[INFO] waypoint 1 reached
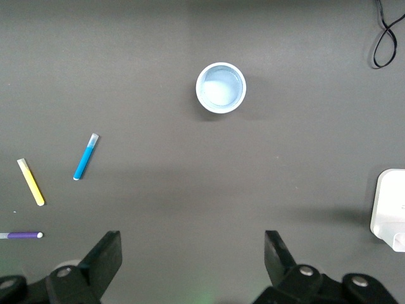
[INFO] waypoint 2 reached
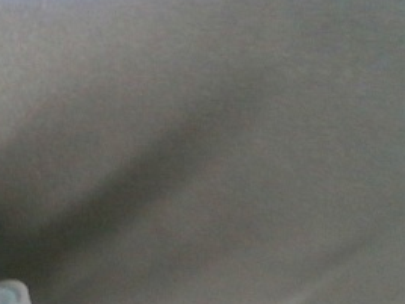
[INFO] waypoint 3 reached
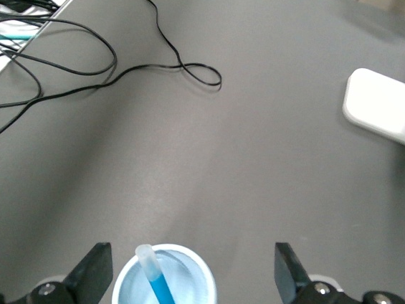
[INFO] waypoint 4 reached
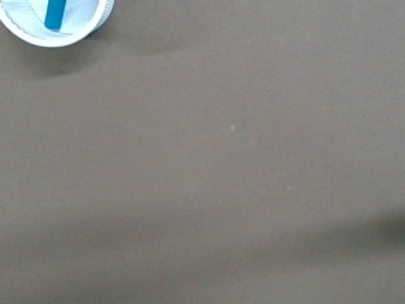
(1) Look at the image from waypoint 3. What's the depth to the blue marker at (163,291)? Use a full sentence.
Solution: Relative to the camera, the blue marker at (163,291) sits at a depth of 278 millimetres.
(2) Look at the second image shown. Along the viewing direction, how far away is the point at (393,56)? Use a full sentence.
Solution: Measured from the camera, the point at (393,56) is 136 millimetres away.
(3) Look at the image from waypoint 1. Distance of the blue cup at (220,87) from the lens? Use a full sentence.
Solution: The blue cup at (220,87) lies at roughly 532 millimetres from the camera.
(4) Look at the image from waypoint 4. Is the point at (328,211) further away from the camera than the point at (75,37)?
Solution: Yes
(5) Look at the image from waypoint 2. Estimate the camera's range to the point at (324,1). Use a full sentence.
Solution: The photo places the point at (324,1) at a depth of 126 millimetres.
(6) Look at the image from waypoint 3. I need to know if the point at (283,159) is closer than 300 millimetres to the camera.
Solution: No
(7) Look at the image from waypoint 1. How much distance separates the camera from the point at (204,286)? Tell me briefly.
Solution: The depth of the point at (204,286) is 654 millimetres.
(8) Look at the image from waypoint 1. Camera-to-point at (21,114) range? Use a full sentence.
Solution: The point at (21,114) lies at roughly 595 millimetres from the camera.
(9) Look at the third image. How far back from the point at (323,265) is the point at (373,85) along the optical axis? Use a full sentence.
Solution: Along the optical axis, the point at (373,85) is offset behind the point at (323,265) by 134 millimetres.
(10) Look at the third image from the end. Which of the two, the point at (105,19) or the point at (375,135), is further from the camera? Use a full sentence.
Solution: Between the point at (105,19) and the point at (375,135), the object deeper in the scene is the point at (375,135).
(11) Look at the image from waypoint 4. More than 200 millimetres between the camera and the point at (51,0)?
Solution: Yes
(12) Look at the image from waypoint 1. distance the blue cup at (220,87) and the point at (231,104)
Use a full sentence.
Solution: As the crow flies, the blue cup at (220,87) to the point at (231,104) is 55 millimetres.
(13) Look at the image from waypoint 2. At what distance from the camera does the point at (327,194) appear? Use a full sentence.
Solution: The camera sees the point at (327,194) at a depth of 147 millimetres.
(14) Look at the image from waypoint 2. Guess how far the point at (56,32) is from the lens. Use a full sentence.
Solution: The point at (56,32) appears at a camera distance of 113 millimetres.
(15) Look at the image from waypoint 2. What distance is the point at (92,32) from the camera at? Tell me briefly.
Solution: The point at (92,32) sits 115 millimetres from the camera.
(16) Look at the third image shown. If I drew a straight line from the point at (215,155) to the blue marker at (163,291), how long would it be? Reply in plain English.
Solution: Straight-line distance, the point at (215,155) to the blue marker at (163,291): 205 millimetres.
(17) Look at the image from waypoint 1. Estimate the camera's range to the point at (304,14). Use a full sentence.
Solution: The distance from the camera to the point at (304,14) comes out to 492 millimetres.
